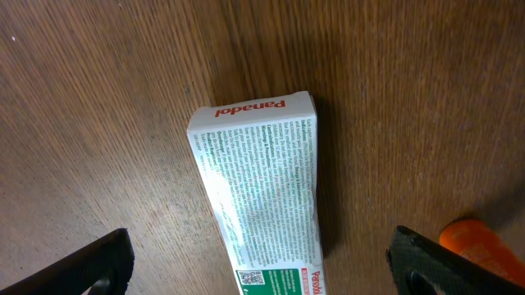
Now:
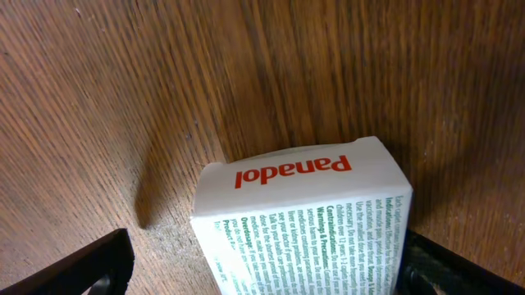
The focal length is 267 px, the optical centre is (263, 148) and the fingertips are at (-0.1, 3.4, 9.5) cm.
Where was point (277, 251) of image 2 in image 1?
[239, 155]
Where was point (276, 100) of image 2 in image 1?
[244, 67]
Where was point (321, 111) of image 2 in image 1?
[274, 75]
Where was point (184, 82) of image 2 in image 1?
[185, 52]
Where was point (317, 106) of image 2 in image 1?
[271, 71]
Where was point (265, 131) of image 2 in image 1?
[237, 88]
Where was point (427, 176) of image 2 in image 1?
[348, 123]
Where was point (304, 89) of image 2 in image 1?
[262, 60]
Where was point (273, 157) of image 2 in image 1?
[241, 103]
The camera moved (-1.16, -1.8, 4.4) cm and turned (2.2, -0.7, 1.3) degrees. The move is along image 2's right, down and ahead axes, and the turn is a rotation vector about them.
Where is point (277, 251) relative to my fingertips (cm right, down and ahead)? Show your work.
Match in image 1: (239, 155)
Lens distortion: small
Without the rotation = (239, 155) rotated by (-2.2, 0.7, -1.3) degrees = (243, 166)
Disparity in y = 166 - 251 = -85 px
Pixels from centre = 166 - 148 = 18 px
Depth = (focal length * move down - pixels from centre * move ahead) / disparity = (267 * (-1.8) - 18 * 4.4) / (-85) = (-480.6 - 79.2) / (-85) = -559.8 / (-85) = 6.6 cm
Right of the camera = (x - centre x) * depth / focal length = (277 - 263) * 6.6 / 267 = 0.3 cm
Down from the camera = (y - centre y) * depth / focal length = (251 - 148) * 6.6 / 267 = 2.5 cm
Offset = (right, down, depth) - fingertips = (0.3, 2.5, 6.6) - (-0.1, 3.4, 9.5) = (0.4, -0.9, -2.9) cm
Between the fingers? no
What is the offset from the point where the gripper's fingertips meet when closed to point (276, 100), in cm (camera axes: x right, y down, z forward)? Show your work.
Match in image 1: (244, 67)
Lens distortion: small
Without the rotation = (244, 67) rotated by (-2.2, 0.7, -1.3) degrees = (246, 79)
Disparity in x = 246 - 276 = -30 px
Pixels from centre = 246 - 263 = -17 px
Depth = (focal length * move right - pixels from centre * move ahead) / disparity = (267 * (-1.16) - (-17) * 4.4) / (-30) = (-309.72 - (-74.8)) / (-30) = -234.92 / (-30) = 7.8 cm
Right of the camera = (x - centre x) * depth / focal length = (276 - 263) * 7.8 / 267 = 0.4 cm
Down from the camera = (y - centre y) * depth / focal length = (100 - 148) * 7.8 / 267 = -1.4 cm
Offset = (right, down, depth) - fingertips = (0.4, -1.4, 7.8) - (-0.1, 3.4, 9.5) = (0.5, -4.8, -1.7) cm
Between the fingers? no
